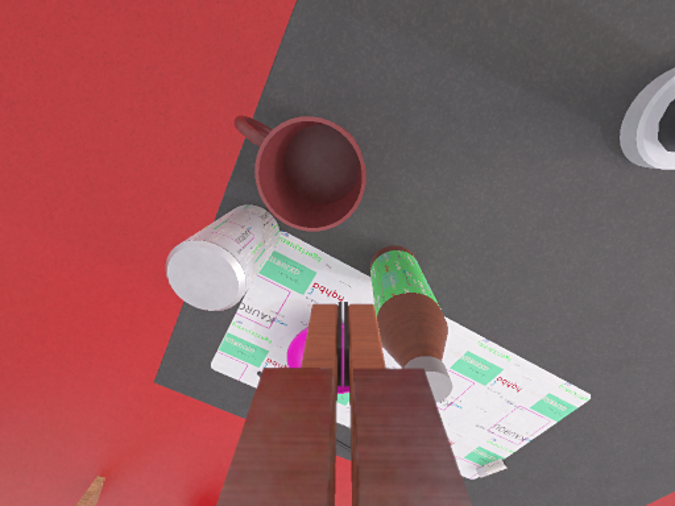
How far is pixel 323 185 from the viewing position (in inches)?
11.84

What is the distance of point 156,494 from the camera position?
200.3 cm

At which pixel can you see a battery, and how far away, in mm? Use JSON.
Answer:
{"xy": [491, 468], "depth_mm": 476}

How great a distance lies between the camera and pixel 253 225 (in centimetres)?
26.9

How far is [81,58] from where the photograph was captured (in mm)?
904

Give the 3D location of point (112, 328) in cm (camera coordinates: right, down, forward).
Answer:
(-113.4, 38.2, 137.5)

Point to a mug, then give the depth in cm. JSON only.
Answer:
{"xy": [306, 170], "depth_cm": 29.5}

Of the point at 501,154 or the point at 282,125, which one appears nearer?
the point at 282,125

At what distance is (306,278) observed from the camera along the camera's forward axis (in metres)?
0.35

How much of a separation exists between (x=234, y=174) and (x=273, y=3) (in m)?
0.84

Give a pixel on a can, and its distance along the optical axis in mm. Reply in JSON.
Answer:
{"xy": [223, 258], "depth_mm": 211}

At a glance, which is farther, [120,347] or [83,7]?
[120,347]

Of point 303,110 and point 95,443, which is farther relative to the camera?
point 95,443

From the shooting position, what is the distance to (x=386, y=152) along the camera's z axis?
287 millimetres

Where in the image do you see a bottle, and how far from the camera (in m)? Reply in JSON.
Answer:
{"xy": [410, 316], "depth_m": 0.210}

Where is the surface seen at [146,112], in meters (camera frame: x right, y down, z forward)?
(-0.671, -0.495, 0.960)

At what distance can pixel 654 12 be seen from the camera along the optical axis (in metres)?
0.23

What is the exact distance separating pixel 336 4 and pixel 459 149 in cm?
17.5

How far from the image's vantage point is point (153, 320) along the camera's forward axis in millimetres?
1340

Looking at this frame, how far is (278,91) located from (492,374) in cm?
46.5

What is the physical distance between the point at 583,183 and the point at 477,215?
108 millimetres
